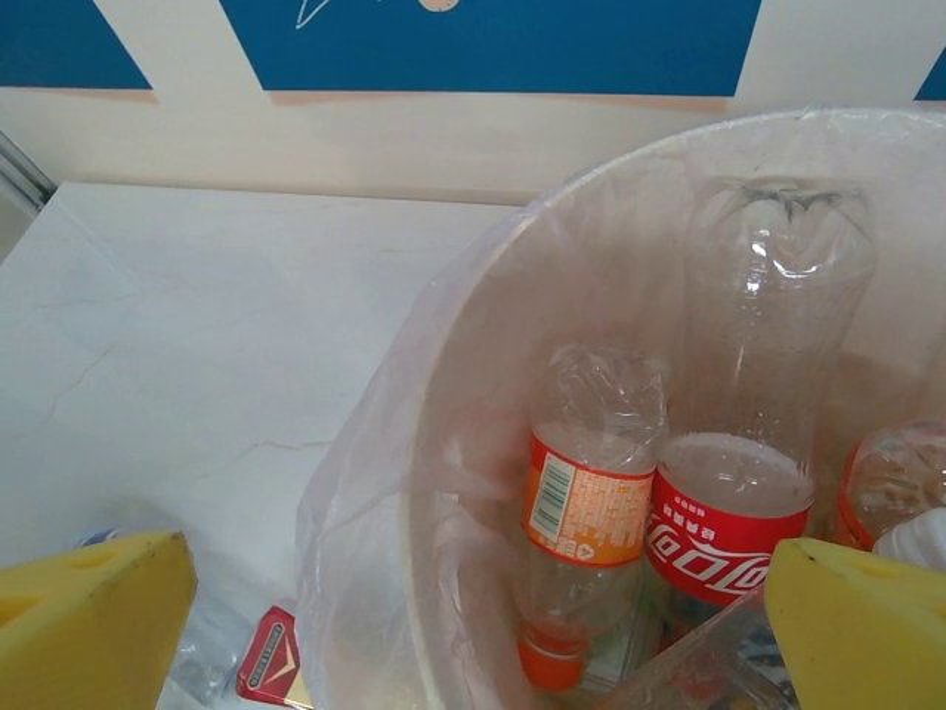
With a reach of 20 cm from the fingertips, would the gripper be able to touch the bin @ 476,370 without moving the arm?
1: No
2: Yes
2

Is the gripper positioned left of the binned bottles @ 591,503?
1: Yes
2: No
1

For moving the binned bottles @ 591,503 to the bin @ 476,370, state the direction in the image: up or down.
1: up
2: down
1

